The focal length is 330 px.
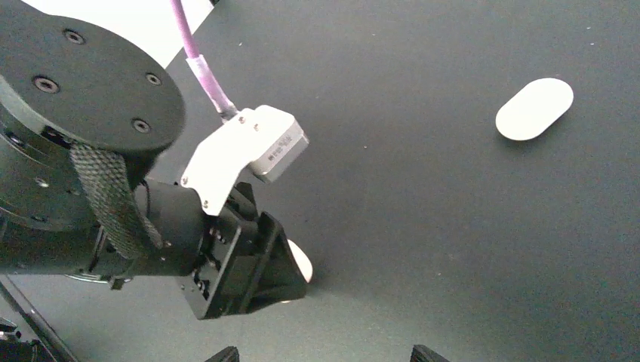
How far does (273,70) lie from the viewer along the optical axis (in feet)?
1.672

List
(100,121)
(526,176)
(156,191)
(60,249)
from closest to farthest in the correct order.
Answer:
1. (100,121)
2. (60,249)
3. (156,191)
4. (526,176)

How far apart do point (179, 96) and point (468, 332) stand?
24.0 cm

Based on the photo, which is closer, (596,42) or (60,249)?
(60,249)

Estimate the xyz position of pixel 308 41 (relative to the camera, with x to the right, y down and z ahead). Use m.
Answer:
(-0.013, -0.221, 0.512)

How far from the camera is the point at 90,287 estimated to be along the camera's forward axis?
1.380 feet

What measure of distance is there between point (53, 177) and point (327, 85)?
0.370 m

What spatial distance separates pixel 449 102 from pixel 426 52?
0.090 meters

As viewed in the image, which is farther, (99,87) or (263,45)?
(263,45)

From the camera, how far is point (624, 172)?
0.805 feet

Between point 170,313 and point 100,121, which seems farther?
point 170,313

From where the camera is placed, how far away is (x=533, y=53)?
0.333m

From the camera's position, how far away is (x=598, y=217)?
0.779 feet

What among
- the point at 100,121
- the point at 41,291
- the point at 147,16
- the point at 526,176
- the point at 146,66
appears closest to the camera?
the point at 100,121

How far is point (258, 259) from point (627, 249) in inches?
9.78

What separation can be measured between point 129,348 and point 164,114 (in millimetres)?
339

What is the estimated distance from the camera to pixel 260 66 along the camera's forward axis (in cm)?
53.4

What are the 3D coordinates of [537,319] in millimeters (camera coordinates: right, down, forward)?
(151, 94, 220)

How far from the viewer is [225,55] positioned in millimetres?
605

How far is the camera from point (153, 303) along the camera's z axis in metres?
0.364

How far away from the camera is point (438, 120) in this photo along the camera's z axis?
0.338 m

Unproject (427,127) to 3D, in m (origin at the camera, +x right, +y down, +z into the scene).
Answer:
(0.115, -0.056, 0.338)

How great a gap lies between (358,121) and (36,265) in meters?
0.315
